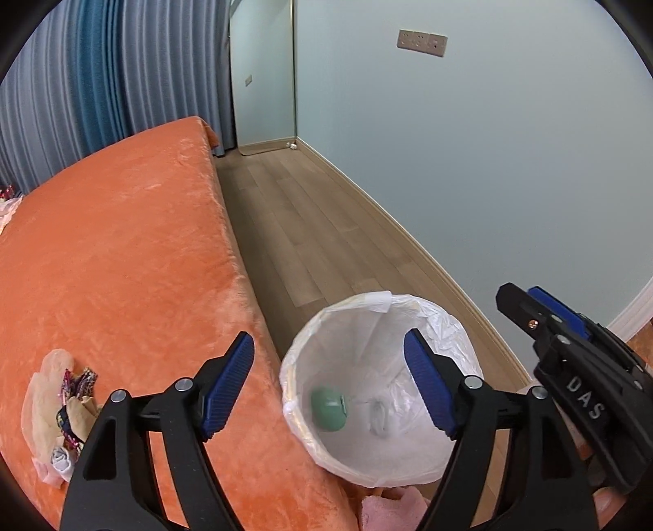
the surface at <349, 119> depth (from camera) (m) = 1.217
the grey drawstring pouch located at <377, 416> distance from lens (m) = 0.401
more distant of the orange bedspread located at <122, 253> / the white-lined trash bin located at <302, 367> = orange bedspread
